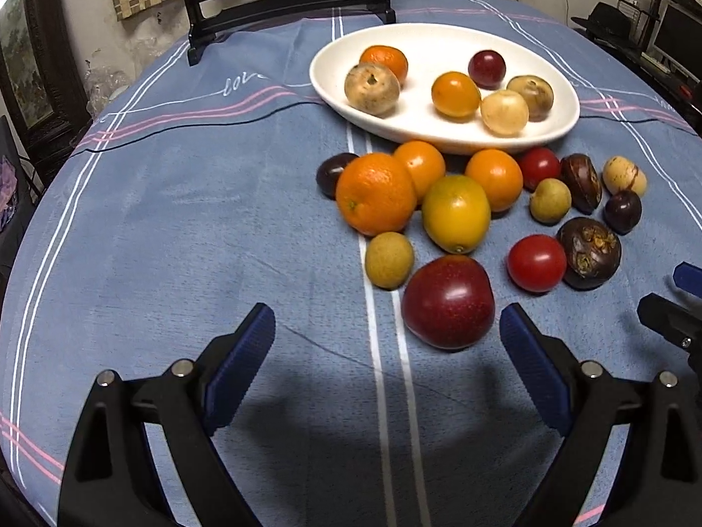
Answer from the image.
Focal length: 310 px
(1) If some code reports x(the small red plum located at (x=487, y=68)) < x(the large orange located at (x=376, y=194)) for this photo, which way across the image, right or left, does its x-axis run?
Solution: left
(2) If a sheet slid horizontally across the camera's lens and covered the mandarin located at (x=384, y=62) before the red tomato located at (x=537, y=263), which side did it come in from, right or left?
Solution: left
